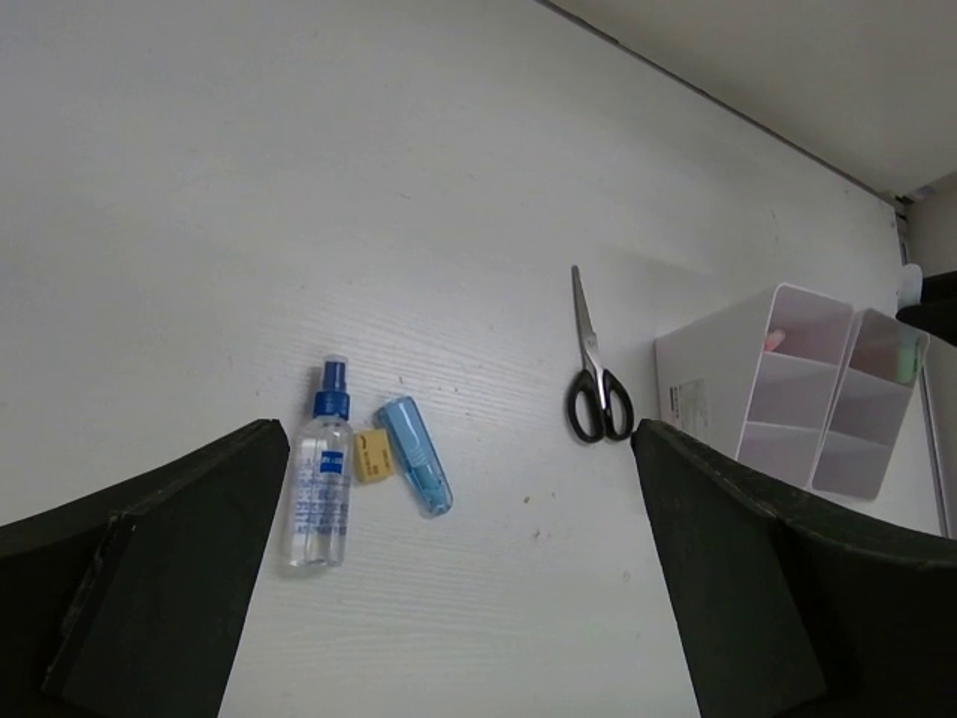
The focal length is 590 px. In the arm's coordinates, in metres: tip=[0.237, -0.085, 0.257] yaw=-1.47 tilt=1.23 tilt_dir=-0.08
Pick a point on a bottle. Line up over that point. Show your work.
Bottle: at (320, 467)
Where the gripper would land: (303, 498)
Error right in the picture ≈ 0.007 m
Error up in the picture ≈ 0.018 m
Picture right, in the arm's axes = (cos(yaw), sin(yaw)) = (cos(-1.47), sin(-1.47)) = (0.101, -0.995)
Picture up, in the arm's axes = (-sin(yaw), cos(yaw)) = (0.995, 0.101)
Move = error right × picture right + error up × picture up = 0.007 × (0.101, -0.995) + 0.018 × (0.995, 0.101) = (0.019, -0.005) m
New position = tip + move = (0.237, -0.085) + (0.019, -0.005) = (0.256, -0.090) m
Distance to move = √(0.019² + (-0.005)²) = 0.01965 m
Already lined up (within 0.02 m)? 0.01965 < 0.02, so yes
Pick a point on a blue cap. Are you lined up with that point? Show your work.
Blue cap: at (331, 403)
Where the gripper would land: (303, 498)
Error right in the picture ≈ 0.012 m
Error up in the picture ≈ 0.059 m
Picture right, in the arm's axes = (cos(yaw), sin(yaw)) = (cos(-1.47), sin(-1.47)) = (0.101, -0.995)
Picture up, in the arm's axes = (-sin(yaw), cos(yaw)) = (0.995, 0.101)
Move = error right × picture right + error up × picture up = 0.012 × (0.101, -0.995) + 0.059 × (0.995, 0.101) = (0.060, -0.006) m
New position = tip + move = (0.237, -0.085) + (0.060, -0.006) = (0.297, -0.091) m
Distance to move = √(0.060² + (-0.006)²) = 0.060 m
Lined up (within 0.02 m)? 0.060 ≥ 0.02, so no
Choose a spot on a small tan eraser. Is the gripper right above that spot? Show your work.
Small tan eraser: at (374, 452)
Where the gripper would land: (303, 498)
Error right in the picture ≈ 0.044 m
Error up in the picture ≈ 0.032 m
Picture right, in the arm's axes = (cos(yaw), sin(yaw)) = (cos(-1.47), sin(-1.47)) = (0.101, -0.995)
Picture up, in the arm's axes = (-sin(yaw), cos(yaw)) = (0.995, 0.101)
Move = error right × picture right + error up × picture up = 0.044 × (0.101, -0.995) + 0.032 × (0.995, 0.101) = (0.036, -0.041) m
New position = tip + move = (0.237, -0.085) + (0.036, -0.041) = (0.273, -0.126) m
Distance to move = √(0.036² + (-0.041)²) = 0.055 m
Lined up (within 0.02 m)? 0.055 ≥ 0.02, so no
